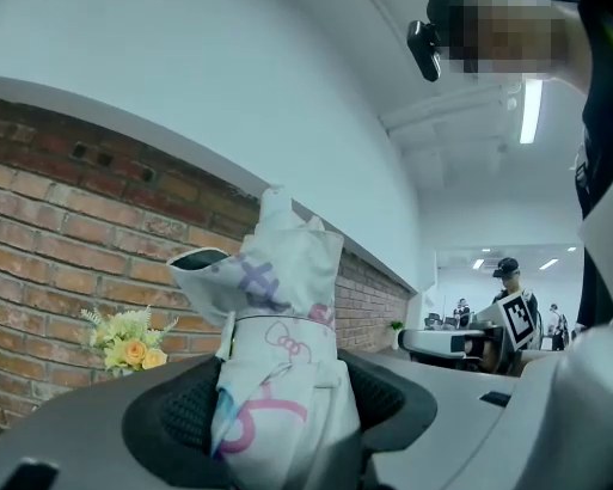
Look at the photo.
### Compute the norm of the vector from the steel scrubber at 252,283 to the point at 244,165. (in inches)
There isn't a steel scrubber in this view.

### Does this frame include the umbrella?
Yes

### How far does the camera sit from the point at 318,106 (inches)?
Its depth is about 27.1 in.

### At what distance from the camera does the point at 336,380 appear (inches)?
Its depth is about 2.5 in.

